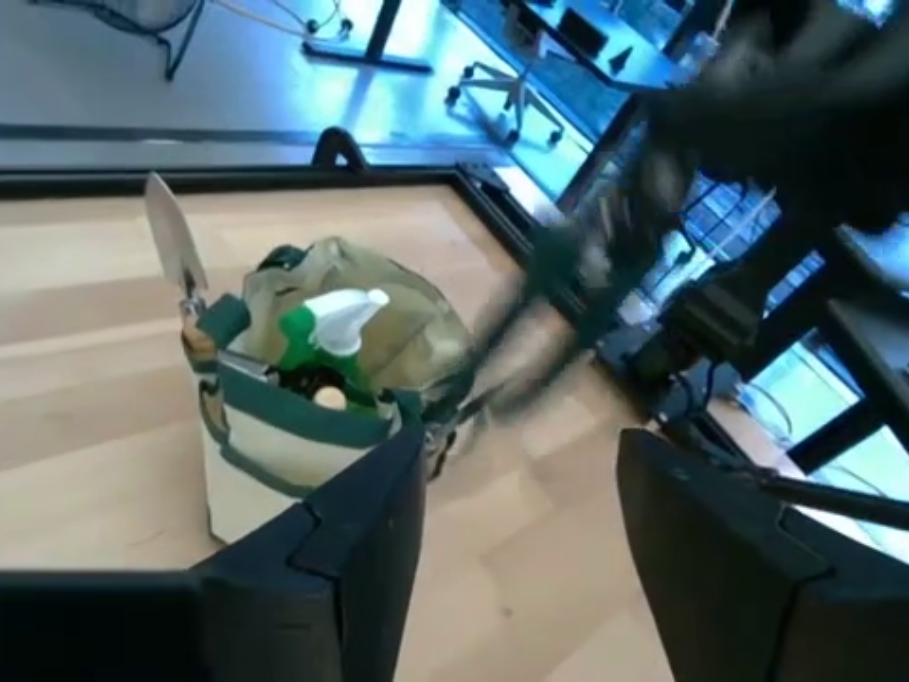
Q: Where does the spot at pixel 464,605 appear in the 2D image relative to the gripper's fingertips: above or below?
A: below
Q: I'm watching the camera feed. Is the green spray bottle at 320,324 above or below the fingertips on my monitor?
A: above
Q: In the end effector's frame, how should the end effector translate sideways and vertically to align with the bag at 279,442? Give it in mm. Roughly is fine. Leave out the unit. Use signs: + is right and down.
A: [-105, 97]
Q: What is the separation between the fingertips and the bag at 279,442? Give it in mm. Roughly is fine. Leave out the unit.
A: 230
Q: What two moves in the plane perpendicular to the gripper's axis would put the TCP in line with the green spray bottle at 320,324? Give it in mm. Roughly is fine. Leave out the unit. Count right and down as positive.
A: [-87, 45]
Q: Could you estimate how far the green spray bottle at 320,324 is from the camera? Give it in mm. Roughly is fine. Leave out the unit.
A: 328
